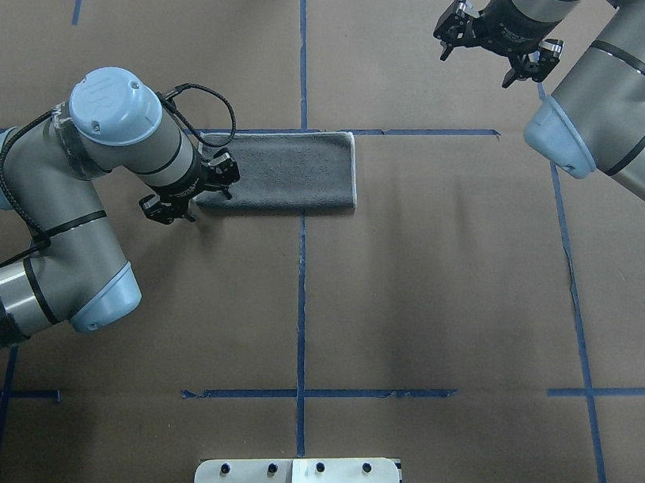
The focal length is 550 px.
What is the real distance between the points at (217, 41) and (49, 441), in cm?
66.2
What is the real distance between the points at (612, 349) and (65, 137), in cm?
76.1
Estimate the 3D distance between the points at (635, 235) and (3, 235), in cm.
95.3
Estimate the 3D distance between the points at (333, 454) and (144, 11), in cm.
78.4
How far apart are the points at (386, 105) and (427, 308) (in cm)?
33.8
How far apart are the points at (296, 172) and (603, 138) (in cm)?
46.6
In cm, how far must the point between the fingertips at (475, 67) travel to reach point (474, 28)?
8.9
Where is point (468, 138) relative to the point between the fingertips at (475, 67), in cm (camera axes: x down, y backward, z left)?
8.2, -14.2, -3.1
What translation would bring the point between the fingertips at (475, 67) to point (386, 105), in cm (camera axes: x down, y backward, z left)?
2.5, -16.1, 10.0
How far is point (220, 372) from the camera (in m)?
0.765
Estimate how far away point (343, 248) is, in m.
0.827
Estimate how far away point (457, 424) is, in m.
0.742
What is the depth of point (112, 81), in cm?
52.8
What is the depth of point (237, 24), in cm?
97.4
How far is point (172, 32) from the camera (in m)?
0.970
